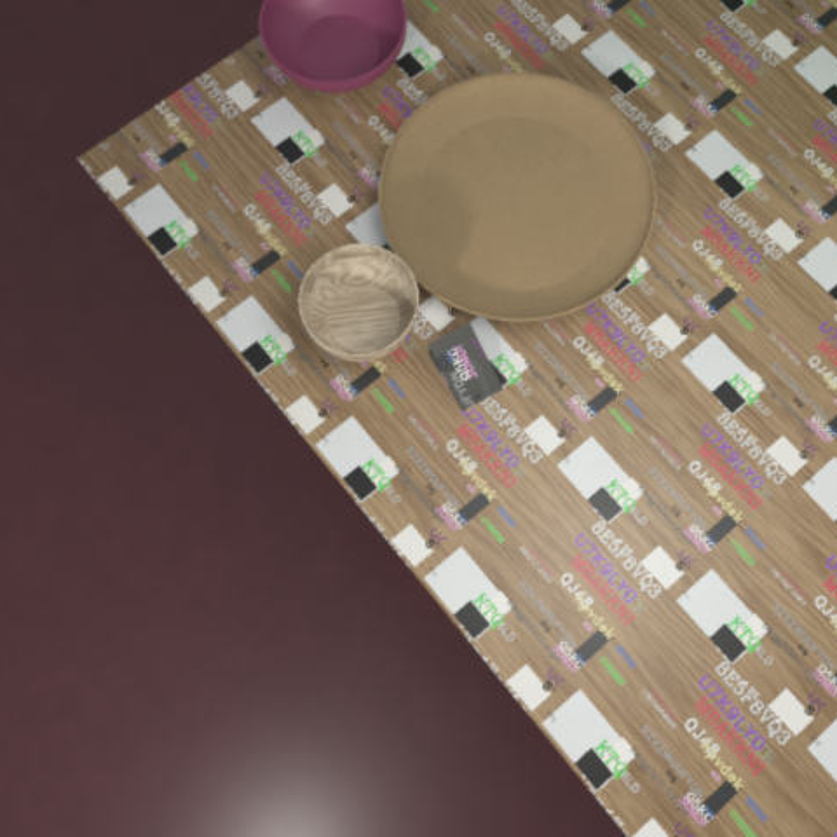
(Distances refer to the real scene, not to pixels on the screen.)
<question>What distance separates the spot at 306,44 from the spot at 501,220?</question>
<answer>28.1 centimeters</answer>
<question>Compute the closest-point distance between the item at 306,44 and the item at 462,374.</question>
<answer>26.4 centimeters</answer>
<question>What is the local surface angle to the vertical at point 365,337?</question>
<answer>90°</answer>
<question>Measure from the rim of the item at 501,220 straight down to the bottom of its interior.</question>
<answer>1.9 centimeters</answer>
